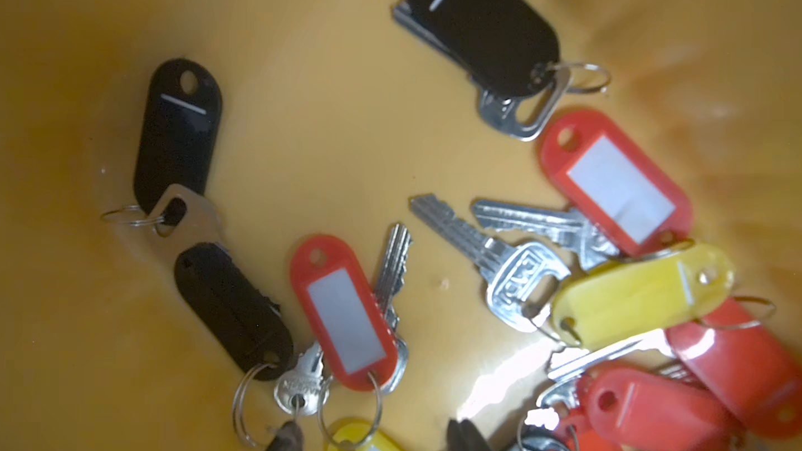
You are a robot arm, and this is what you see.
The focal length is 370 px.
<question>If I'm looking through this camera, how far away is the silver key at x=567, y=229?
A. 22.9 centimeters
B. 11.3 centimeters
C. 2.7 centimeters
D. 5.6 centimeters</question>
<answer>B</answer>
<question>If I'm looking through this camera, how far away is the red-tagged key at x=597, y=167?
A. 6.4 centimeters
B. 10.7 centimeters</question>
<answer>B</answer>
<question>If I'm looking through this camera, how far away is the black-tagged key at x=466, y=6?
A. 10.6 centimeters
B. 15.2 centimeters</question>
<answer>A</answer>
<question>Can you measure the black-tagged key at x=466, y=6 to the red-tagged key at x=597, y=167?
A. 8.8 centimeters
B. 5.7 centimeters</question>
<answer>B</answer>
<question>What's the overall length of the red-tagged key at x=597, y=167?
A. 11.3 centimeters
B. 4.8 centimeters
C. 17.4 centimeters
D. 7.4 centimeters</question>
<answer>B</answer>
